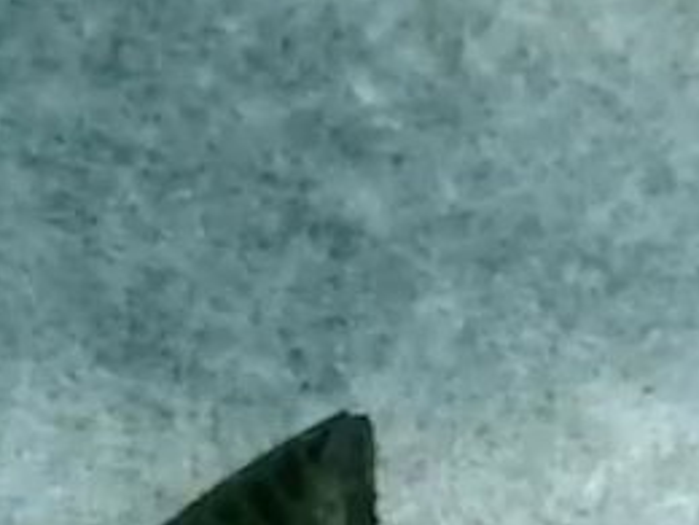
- Range to pixel x=474, y=68?
(a) 11.5 centimetres
(b) 6.1 centimetres
- a
- distance camera pixel x=52, y=63
(a) 5.7 centimetres
(b) 2.7 centimetres
(c) 11.9 centimetres
(d) 1.3 centimetres
- c
- If I'm looking through this camera, how far away is pixel x=584, y=200?
(a) 5.4 centimetres
(b) 11.8 centimetres
- b
- distance camera pixel x=60, y=292
(a) 12.5 centimetres
(b) 8.8 centimetres
(c) 17.8 centimetres
(d) 25.3 centimetres
- a
- How far does the camera sit from pixel x=555, y=100?
(a) 8.0 centimetres
(b) 5.5 centimetres
(c) 11.5 centimetres
- c
- does the camera sit more than 30 centimetres from pixel x=289, y=240
(a) Yes
(b) No
- b
- distance camera pixel x=184, y=41
(a) 11.7 centimetres
(b) 44.9 centimetres
(c) 22.9 centimetres
(d) 88.0 centimetres
- a
